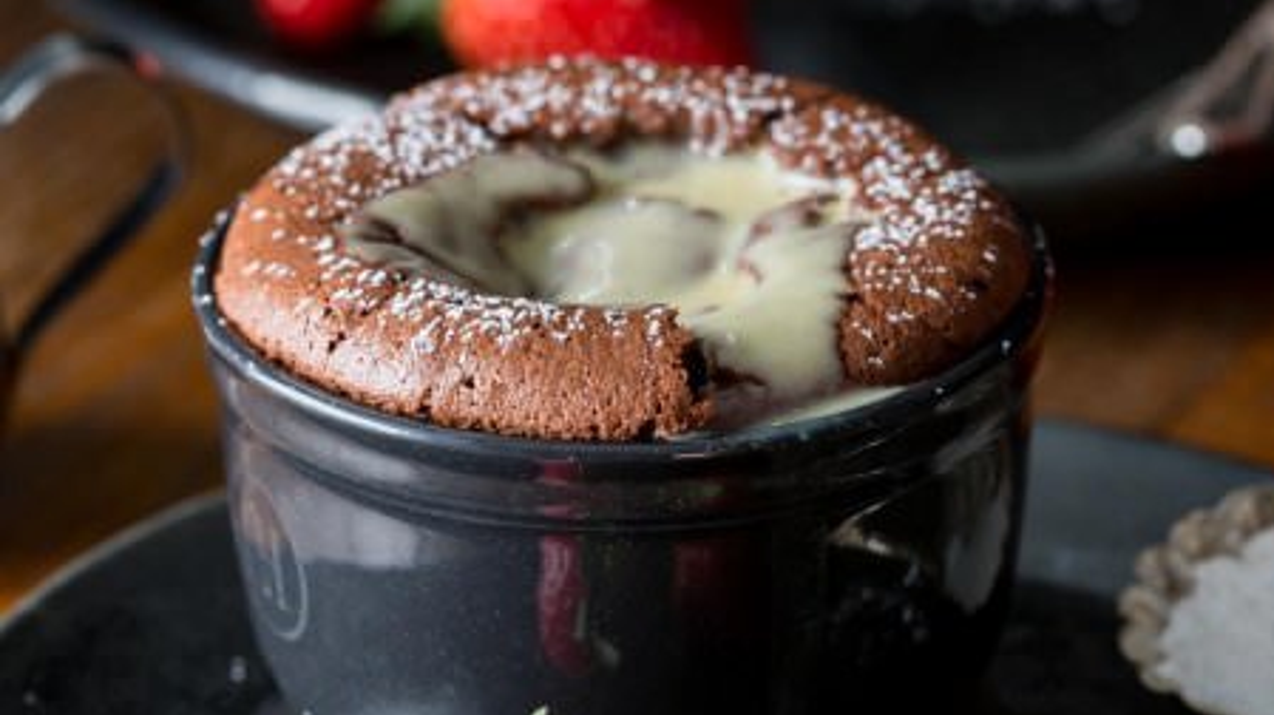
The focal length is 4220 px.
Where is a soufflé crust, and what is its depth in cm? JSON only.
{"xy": [580, 350], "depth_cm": 43.6}
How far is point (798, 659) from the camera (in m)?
0.447
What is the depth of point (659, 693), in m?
0.444
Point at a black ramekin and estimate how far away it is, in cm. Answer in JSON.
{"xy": [628, 591], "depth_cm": 43.7}
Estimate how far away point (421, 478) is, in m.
0.436
